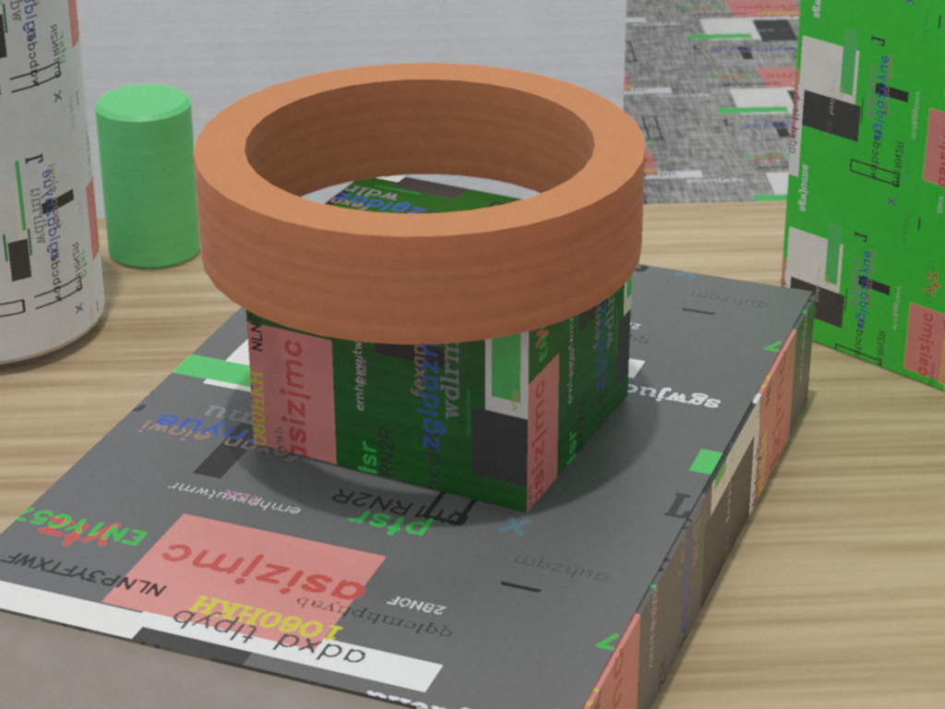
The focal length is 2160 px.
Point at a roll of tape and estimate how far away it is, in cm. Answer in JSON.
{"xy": [421, 254], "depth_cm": 42.9}
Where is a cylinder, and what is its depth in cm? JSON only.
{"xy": [148, 175], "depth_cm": 63.6}
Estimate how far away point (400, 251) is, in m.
0.429
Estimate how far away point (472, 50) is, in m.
1.715
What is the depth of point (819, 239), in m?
0.593
